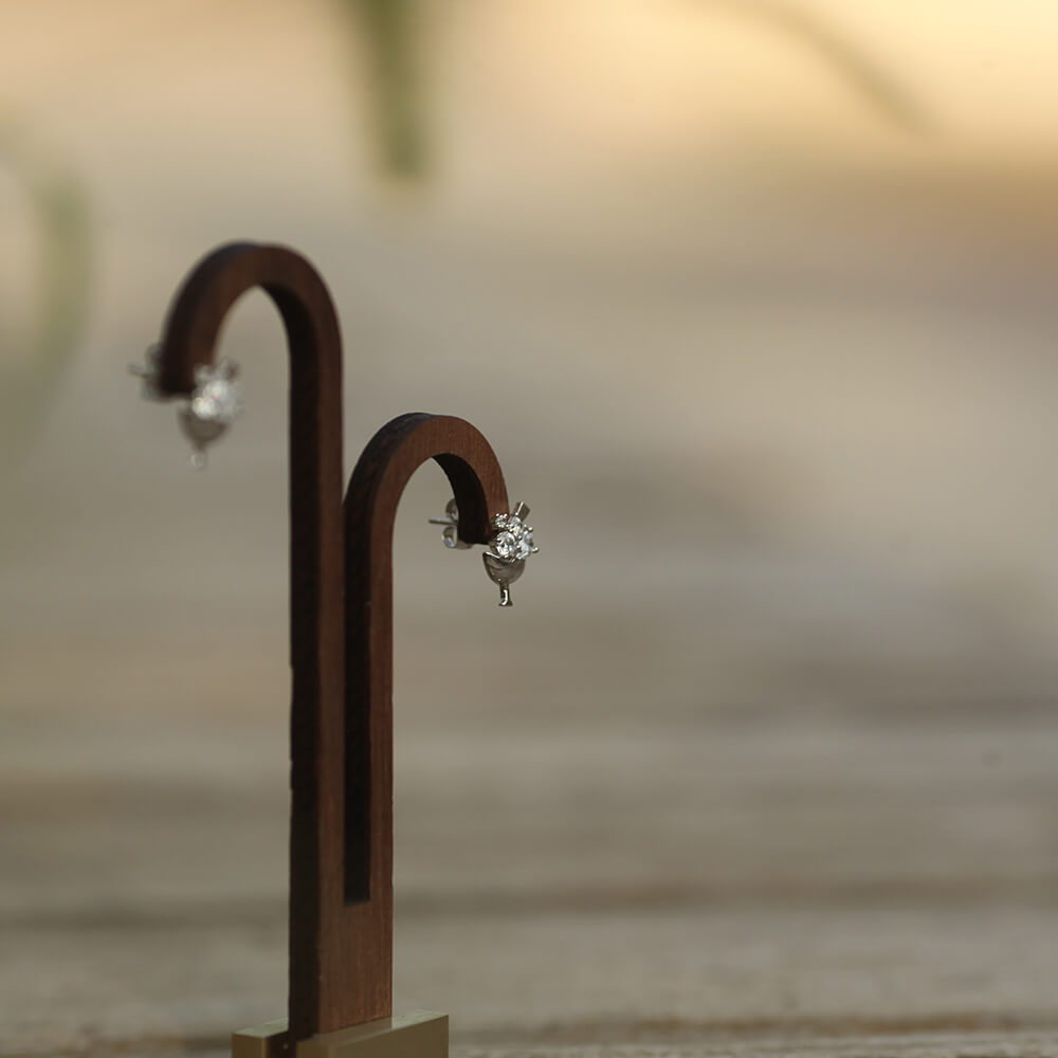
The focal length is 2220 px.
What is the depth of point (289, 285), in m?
0.239
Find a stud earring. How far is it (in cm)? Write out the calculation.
Location: (200, 401)
Edge pixels: (146, 354), (227, 426)
Size in the image = √((227 − 146)² + (426 − 354)²) = 108 px
Actual size ≈ 1.1 cm
Distance from the camera = focal length × actual size ÷ size in the image = 2220 × 1.1 ÷ 108 = 22.6 cm
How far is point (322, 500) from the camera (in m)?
0.245
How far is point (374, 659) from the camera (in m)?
0.254
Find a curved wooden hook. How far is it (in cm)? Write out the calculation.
Location: (305, 567)
Edge pixels: (260, 250), (317, 1031)
Size in the image = √((317 − 260)² + (1031 − 250)²) = 783 px
Actual size ≈ 8.7 cm
Distance from the camera = focal length × actual size ÷ size in the image = 2220 × 8.7 ÷ 783 = 24.7 cm
